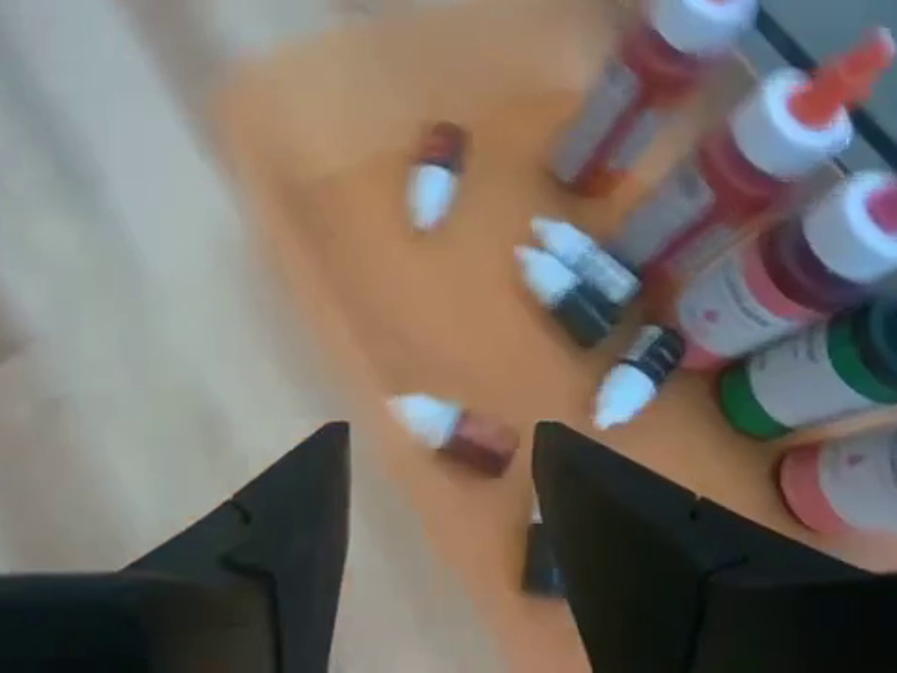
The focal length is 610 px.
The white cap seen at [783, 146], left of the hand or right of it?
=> right
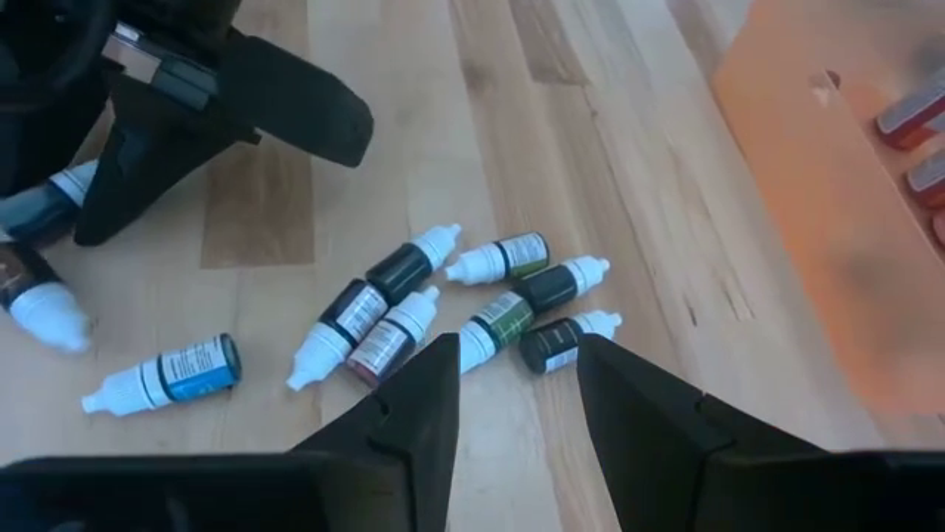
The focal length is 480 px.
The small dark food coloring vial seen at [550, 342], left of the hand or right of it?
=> right
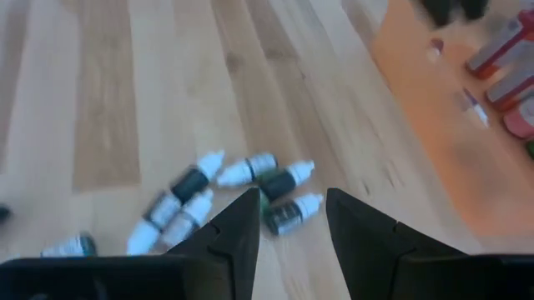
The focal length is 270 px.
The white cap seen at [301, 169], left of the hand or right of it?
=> right
